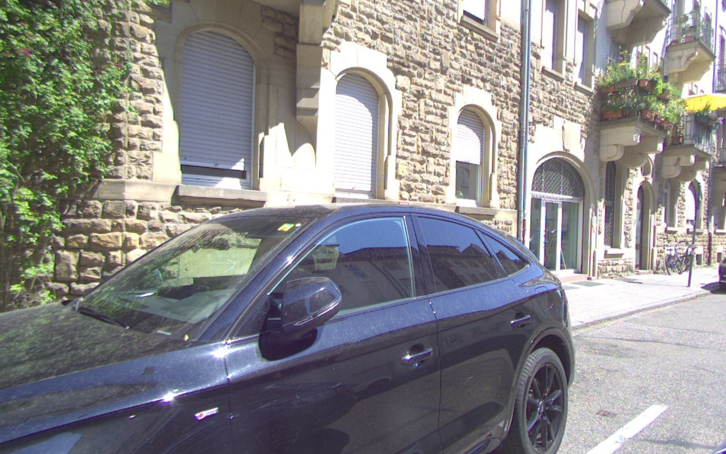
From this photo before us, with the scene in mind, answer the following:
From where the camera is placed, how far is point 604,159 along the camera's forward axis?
46.7 feet

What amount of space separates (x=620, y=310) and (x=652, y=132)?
27.3 feet

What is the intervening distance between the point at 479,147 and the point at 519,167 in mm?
1310

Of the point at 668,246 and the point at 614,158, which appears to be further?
the point at 668,246

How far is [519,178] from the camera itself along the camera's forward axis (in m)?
11.1

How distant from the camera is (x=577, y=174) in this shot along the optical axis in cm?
1384

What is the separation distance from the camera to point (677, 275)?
16.2 meters

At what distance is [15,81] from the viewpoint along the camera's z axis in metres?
4.94

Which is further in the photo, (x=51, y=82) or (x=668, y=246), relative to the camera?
(x=668, y=246)

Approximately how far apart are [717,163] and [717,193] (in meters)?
1.33

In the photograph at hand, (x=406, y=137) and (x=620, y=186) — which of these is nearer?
(x=406, y=137)

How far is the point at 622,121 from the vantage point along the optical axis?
45.0 feet

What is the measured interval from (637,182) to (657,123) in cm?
250

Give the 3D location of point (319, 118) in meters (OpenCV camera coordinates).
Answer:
(-0.67, -1.58, 7.13)

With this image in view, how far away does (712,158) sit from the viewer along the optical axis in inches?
738

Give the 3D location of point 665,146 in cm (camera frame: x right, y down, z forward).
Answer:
(1111, -287, 1777)

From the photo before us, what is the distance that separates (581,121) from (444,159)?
621 centimetres

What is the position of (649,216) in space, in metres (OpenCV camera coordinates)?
(10.33, -0.35, 17.45)

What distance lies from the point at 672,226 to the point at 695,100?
15.8 ft

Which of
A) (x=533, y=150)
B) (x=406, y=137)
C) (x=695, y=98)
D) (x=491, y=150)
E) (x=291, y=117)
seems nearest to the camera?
(x=291, y=117)

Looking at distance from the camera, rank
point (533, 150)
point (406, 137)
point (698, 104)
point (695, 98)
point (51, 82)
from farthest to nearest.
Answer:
point (695, 98), point (698, 104), point (533, 150), point (406, 137), point (51, 82)

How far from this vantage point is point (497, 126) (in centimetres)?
1042

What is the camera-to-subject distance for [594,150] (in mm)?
13734
